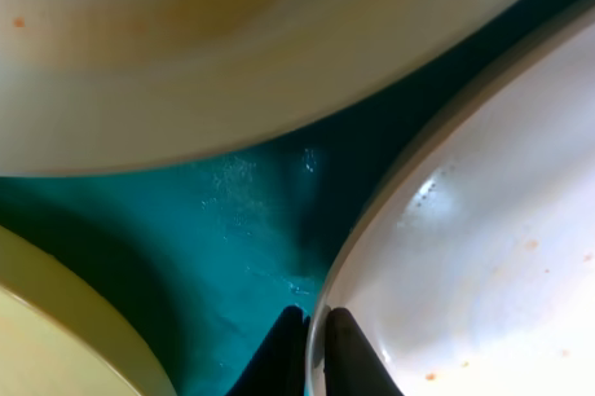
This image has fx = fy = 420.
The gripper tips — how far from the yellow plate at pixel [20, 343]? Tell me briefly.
approx 8.3 centimeters

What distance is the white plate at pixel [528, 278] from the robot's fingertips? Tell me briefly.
I estimate 5.6 centimeters.

